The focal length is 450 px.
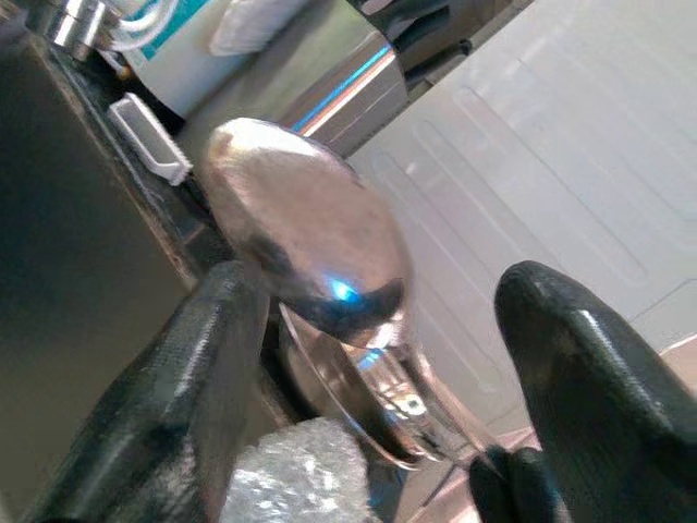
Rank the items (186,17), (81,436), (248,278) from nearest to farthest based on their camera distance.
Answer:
(81,436) → (248,278) → (186,17)

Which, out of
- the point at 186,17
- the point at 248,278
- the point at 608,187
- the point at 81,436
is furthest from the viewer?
the point at 608,187

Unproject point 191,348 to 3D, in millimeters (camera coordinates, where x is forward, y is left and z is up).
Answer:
(65, 24, -13)

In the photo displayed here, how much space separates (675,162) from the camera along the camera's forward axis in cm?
59.5

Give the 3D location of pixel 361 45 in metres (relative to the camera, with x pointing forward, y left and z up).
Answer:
(0.404, -0.009, 0.198)

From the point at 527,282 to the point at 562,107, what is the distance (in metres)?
0.667

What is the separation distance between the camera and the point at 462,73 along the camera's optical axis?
2.254 ft

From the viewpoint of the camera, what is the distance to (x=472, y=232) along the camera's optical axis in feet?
2.210

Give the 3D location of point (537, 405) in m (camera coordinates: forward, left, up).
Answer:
(0.082, -0.035, -0.028)

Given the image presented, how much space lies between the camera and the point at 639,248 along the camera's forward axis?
604 millimetres

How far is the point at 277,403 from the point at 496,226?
1.610 feet

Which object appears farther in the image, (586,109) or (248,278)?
(586,109)

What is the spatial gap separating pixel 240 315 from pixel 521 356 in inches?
2.25

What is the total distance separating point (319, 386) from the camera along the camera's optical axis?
276mm

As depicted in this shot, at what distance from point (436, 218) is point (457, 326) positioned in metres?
0.170

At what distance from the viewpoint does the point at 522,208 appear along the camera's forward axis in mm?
653

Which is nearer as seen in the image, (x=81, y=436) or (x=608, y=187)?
(x=81, y=436)

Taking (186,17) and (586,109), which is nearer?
(186,17)

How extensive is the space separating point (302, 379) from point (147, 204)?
6.85 inches

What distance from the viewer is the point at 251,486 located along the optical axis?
0.531 feet

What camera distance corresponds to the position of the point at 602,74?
63.7 cm

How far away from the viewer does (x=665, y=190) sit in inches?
23.47

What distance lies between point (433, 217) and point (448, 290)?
0.116m
